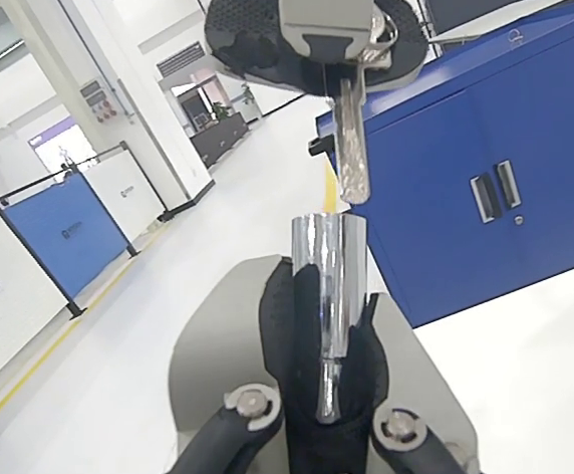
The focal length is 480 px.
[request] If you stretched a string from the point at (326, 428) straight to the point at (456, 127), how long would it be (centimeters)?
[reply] 102.1 cm
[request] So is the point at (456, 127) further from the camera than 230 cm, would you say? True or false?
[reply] false
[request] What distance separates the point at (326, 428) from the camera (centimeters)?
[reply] 10.2 cm
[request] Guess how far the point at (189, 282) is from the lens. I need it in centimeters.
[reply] 351.8 cm
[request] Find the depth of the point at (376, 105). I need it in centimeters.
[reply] 114.0 cm
